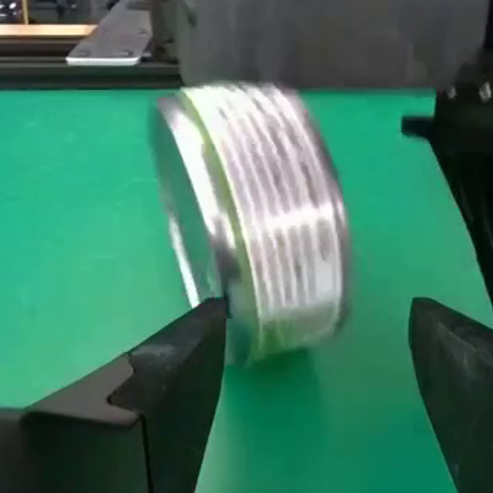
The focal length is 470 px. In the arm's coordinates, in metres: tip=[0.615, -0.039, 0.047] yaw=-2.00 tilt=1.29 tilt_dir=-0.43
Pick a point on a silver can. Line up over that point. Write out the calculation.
Silver can: pixel (252, 224)
Going straight down, the gripper lands at: (311, 430)
Offset right in the picture ≈ -0.017 m
Offset up in the picture ≈ 0.014 m
Picture right, in the arm's axes = (cos(yaw), sin(yaw)) = (cos(-2.00), sin(-2.00)) = (-0.416, -0.909)
Picture up, in the arm's axes = (-sin(yaw), cos(yaw)) = (0.909, -0.416)
Move = offset right × picture right + offset up × picture up = -0.017 × (-0.416, -0.909) + 0.014 × (0.909, -0.416) = (0.020, 0.010) m
Goal = tip + move = (0.615, -0.039) + (0.020, 0.010) = (0.635, -0.029) m
Length of the move = √(0.020² + 0.010²) = 0.022 m
Already lined up (within 0.02 m)? 0.022 ≥ 0.02, so no
